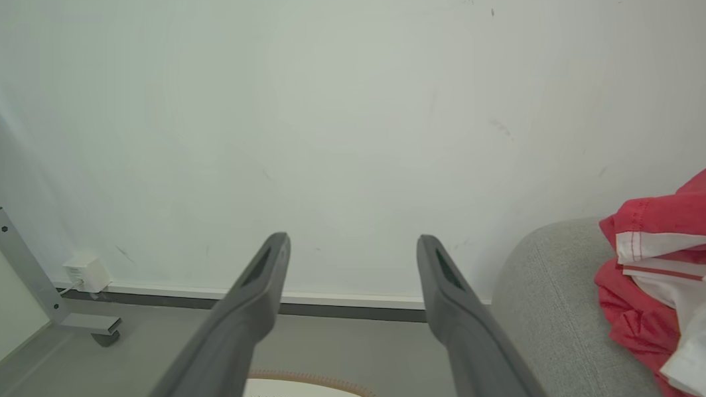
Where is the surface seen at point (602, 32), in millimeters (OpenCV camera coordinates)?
(334, -224, 430)

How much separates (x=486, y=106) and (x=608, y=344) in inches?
14.39

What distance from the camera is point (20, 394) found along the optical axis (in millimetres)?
664

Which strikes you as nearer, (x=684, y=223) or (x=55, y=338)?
(x=684, y=223)

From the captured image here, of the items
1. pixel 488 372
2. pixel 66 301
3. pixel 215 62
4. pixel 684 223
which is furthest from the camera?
pixel 66 301

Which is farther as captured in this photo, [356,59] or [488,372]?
[356,59]

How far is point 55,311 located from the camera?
752mm

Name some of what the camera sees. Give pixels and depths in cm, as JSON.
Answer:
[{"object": "seat", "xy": [544, 303], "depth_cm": 32.7}]

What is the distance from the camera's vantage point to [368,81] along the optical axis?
1.725 ft

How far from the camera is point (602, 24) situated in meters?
0.428

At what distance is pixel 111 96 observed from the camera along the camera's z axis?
0.640m

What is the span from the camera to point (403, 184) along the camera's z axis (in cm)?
58.8

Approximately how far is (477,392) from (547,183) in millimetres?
560

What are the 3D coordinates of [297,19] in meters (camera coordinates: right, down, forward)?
(-0.086, -0.273, 0.511)

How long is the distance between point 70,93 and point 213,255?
44.0 centimetres

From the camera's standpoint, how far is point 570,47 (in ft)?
1.466

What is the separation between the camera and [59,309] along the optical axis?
758 millimetres

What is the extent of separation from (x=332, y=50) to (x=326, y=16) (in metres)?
0.046
